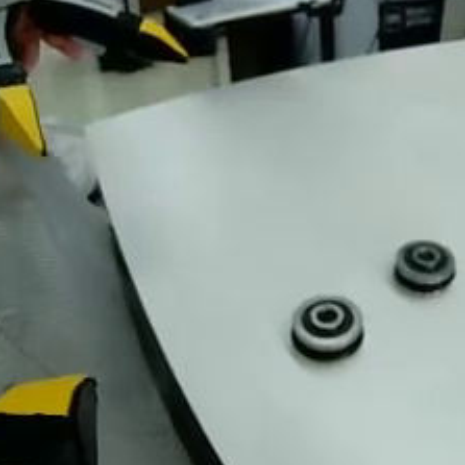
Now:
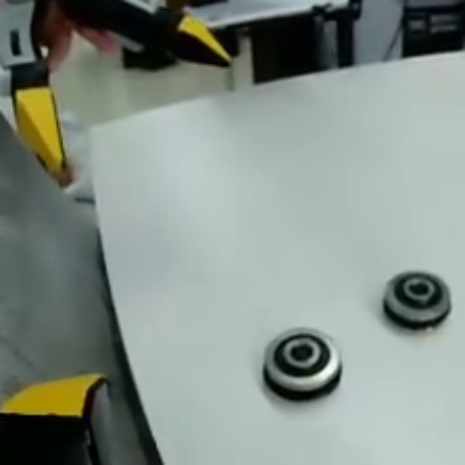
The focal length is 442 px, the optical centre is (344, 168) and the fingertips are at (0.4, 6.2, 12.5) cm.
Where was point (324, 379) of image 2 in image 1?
[349, 340]
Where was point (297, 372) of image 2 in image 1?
[324, 333]
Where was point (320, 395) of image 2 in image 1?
[346, 355]
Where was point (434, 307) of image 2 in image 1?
[441, 272]
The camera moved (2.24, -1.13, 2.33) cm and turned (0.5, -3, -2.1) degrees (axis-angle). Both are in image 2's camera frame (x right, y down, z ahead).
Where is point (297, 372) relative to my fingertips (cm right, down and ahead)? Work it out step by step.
Match in image 1: (324, 333)
Lens distortion: too large to triangulate
Estimated depth ≈ 21.4 cm
Right of the camera ≈ -2.5 cm
Down from the camera ≈ 10.7 cm
From the fingertips = (right, down, depth) − fingertips = (-2.5, 10.7, 21.4) − (0.4, 6.2, 12.5) = (-2.9, 4.5, 8.9) cm
Is that point where the fingertips would close? no
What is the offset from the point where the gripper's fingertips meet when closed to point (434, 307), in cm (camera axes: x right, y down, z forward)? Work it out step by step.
Match in image 1: (441, 272)
Lens distortion: small
Corrected for the turn = (441, 272) rotated by (-0.5, 3, 2.1) degrees = (462, 281)
Shift in x = 462 − 434 = 28 px
Pixels from centre = 462 − 344 = 118 px
Depth = (focal length × move right − pixels from centre × move ahead) ÷ shift = (442 × 2.24 − 118 × 2.33) ÷ 28 = (990.08 − 274.94) ÷ 28 = 715.14 ÷ 28 = 25.5 cm
Right of the camera ≈ 5.4 cm
Down from the camera ≈ 8.4 cm
From the fingertips = (right, down, depth) − fingertips = (5.4, 8.4, 25.5) − (0.4, 6.2, 12.5) = (5.0, 2.2, 13.0) cm
Is that point where the fingertips would close? no
